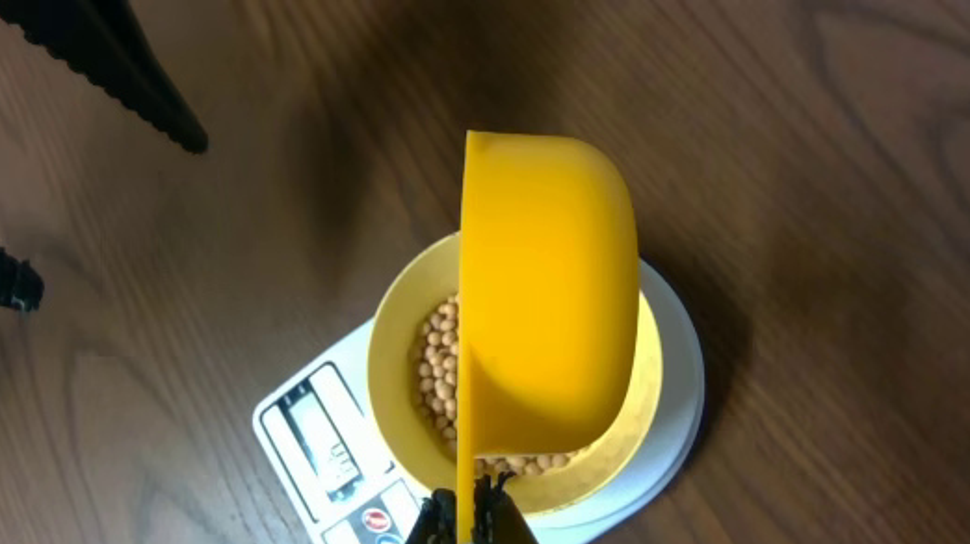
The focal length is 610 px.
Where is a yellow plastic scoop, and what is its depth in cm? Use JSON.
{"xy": [549, 231], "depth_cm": 9.4}
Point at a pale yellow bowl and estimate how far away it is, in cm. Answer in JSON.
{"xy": [552, 491], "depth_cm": 24.0}
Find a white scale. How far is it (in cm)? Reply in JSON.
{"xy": [353, 492], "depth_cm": 30.9}
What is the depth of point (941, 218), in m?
0.290
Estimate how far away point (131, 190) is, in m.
0.397
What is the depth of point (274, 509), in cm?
33.5
